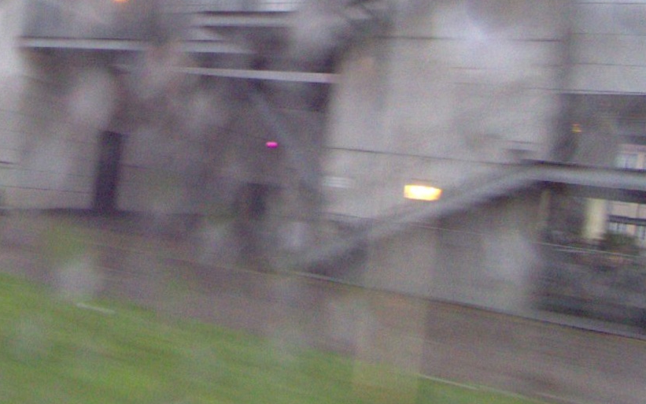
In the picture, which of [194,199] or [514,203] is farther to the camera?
[194,199]

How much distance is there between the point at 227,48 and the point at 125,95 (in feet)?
25.8

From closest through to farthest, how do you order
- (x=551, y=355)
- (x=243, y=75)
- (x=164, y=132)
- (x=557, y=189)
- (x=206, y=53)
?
(x=551, y=355) → (x=557, y=189) → (x=206, y=53) → (x=243, y=75) → (x=164, y=132)

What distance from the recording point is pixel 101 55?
1950 cm

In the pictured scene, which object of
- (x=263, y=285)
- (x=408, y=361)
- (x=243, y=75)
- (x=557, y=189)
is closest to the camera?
(x=408, y=361)

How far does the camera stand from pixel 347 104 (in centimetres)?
1499

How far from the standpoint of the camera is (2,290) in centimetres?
751

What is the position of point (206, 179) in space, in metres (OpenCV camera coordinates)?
(-4.34, -0.81, 28.75)

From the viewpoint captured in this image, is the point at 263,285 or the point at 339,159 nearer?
the point at 263,285

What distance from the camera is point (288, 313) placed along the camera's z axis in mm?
9535

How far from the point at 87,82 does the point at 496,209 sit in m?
12.6

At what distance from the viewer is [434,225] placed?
46.8ft

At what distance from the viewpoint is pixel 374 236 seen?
498 inches

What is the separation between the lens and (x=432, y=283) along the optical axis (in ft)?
47.0

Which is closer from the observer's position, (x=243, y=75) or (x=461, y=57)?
(x=461, y=57)

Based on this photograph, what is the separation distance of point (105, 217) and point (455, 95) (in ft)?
35.0

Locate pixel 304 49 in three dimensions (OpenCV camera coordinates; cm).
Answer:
(-40, -290, 1552)

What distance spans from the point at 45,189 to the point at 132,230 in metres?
3.79

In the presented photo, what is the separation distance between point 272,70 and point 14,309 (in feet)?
39.9

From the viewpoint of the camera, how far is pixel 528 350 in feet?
30.9

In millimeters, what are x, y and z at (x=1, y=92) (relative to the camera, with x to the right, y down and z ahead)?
(-7963, -2629, 18277)

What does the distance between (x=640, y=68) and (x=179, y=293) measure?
11531mm

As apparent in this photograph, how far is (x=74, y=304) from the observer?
7329 millimetres
